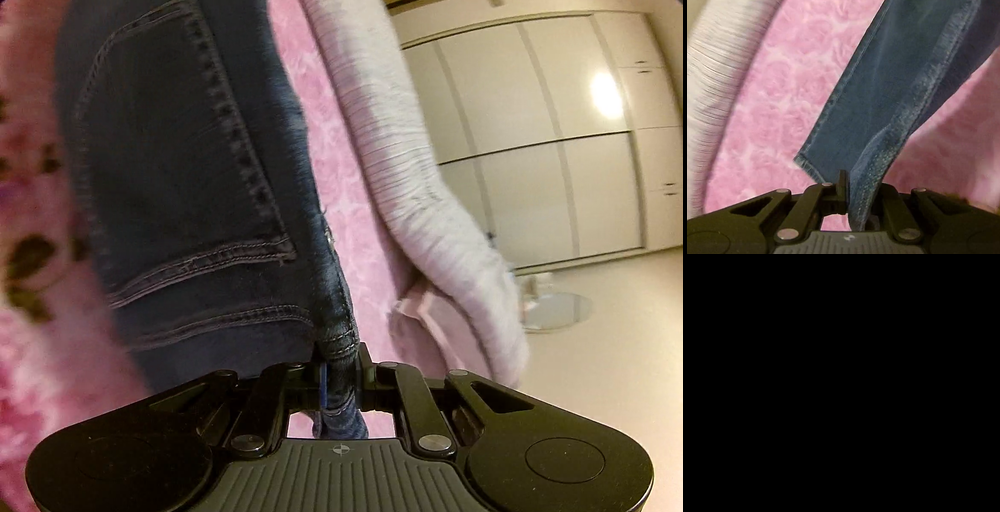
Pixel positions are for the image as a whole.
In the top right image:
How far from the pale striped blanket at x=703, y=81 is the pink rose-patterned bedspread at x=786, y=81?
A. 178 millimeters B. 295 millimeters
B
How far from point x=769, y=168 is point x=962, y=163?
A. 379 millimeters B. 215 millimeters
A
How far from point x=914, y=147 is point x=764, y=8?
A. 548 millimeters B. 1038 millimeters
A
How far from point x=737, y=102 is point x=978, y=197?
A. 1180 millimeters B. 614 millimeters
B
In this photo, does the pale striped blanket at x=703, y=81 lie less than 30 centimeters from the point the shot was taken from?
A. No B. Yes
A
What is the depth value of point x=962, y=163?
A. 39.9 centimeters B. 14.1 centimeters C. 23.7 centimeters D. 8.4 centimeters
C
